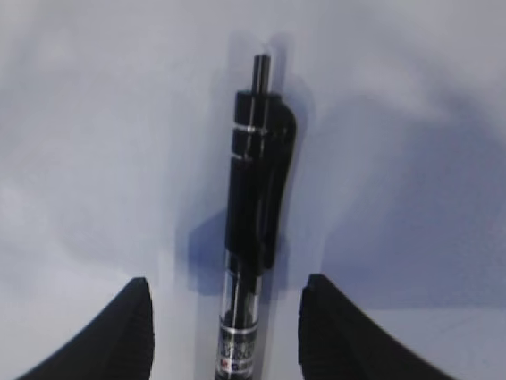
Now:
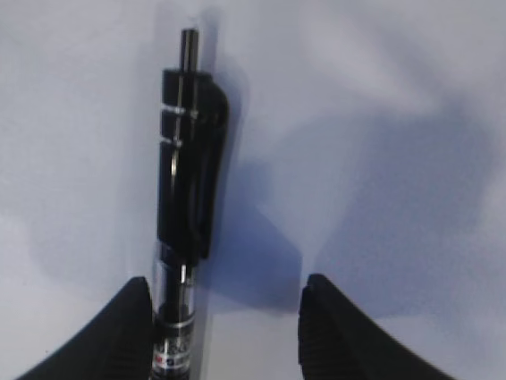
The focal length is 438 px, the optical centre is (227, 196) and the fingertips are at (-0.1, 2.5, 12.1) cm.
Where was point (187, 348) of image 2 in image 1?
[251, 354]
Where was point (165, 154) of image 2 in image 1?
[236, 169]
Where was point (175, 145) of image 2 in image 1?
[245, 161]
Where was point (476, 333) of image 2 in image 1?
out of view
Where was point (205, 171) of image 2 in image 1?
[272, 185]
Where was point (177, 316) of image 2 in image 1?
[242, 323]
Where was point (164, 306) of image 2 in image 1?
[230, 313]
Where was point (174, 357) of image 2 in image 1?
[239, 362]
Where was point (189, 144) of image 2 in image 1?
[258, 160]
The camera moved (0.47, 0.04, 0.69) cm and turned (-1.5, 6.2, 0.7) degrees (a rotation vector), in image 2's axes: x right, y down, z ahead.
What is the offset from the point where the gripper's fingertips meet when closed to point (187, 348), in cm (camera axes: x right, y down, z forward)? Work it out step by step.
Match in image 1: (251, 354)
Lens distortion: small
Without the rotation = (251, 354) rotated by (1.5, -6.2, -0.7) degrees = (205, 341)
Parallax in x = 205 - 187 = 18 px
Pixels from centre = 205 - 227 = -22 px
Depth = (focal length * move right - pixels from centre * move ahead) / parallax = (438 * 0.47 - (-22) * 0.69) / 18 = (205.86 - (-15.18)) / 18 = 221.04 / 18 = 12.3 cm
Right of the camera = (x - centre x) * depth / focal length = (187 - 227) * 12.3 / 438 = -1.1 cm
Down from the camera = (y - centre y) * depth / focal length = (348 - 196) * 12.3 / 438 = 4.3 cm
Offset = (right, down, depth) - fingertips = (-1.1, 4.3, 12.3) - (-0.1, 2.5, 12.1) = (-1.0, 1.8, 0.2) cm
Between the fingers? maybe
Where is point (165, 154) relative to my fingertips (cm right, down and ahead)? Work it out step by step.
Match in image 1: (236, 169)
Lens distortion: small
Without the rotation = (236, 169) rotated by (1.5, -6.2, -0.7) degrees = (188, 158)
Parallax in x = 188 - 165 = 23 px
Pixels from centre = 188 - 227 = -39 px
Depth = (focal length * move right - pixels from centre * move ahead) / parallax = (438 * 0.47 - (-39) * 0.69) / 23 = (205.86 - (-26.91)) / 23 = 232.77 / 23 = 10.1 cm
Right of the camera = (x - centre x) * depth / focal length = (165 - 227) * 10.1 / 438 = -1.4 cm
Down from the camera = (y - centre y) * depth / focal length = (154 - 196) * 10.1 / 438 = -1.0 cm
Offset = (right, down, depth) - fingertips = (-1.4, -1.0, 10.1) - (-0.1, 2.5, 12.1) = (-1.3, -3.5, -2.0) cm
Between the fingers? no
